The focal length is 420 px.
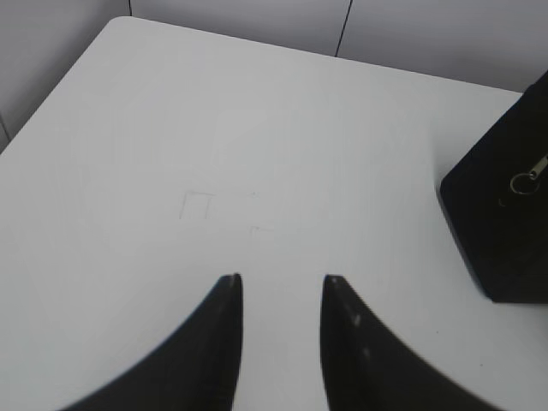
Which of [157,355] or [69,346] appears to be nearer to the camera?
[157,355]

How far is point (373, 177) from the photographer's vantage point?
0.470 meters

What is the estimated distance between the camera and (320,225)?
1.352 feet

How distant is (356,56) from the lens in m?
0.691

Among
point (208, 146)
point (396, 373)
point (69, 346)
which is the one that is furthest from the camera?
point (208, 146)

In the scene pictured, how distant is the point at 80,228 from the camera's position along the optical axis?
0.369 metres

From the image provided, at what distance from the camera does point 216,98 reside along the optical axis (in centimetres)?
52.9

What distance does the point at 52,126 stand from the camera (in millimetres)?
450

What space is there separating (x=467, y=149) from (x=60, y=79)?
1.687 feet

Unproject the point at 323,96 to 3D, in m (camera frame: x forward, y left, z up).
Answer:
(0.567, -0.063, 0.131)

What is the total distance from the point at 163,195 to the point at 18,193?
0.127m

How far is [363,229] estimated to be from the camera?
41.6cm

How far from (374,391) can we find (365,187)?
0.400 meters

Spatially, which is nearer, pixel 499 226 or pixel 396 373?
pixel 396 373

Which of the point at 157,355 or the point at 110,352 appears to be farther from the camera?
the point at 110,352

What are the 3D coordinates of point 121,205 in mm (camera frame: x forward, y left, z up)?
(392, 144, -11)

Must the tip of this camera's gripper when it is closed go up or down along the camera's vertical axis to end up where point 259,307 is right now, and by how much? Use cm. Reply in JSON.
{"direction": "down", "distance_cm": 6.1}

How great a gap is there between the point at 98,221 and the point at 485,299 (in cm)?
35.1

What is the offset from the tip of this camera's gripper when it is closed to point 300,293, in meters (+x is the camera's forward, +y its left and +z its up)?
(0.239, -0.019, -0.053)

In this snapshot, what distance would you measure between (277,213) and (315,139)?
128 mm

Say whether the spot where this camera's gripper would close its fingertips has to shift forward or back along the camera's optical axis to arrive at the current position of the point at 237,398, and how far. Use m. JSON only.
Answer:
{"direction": "forward", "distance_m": 0.176}

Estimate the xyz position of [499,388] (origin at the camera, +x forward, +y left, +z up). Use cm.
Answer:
(32.3, -17.0, -14.9)

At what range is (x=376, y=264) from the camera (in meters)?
0.389

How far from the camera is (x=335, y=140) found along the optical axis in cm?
50.6

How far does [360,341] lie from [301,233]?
319 millimetres

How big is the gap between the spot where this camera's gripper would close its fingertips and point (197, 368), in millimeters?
50

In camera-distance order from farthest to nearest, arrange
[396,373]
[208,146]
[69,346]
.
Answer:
1. [208,146]
2. [69,346]
3. [396,373]
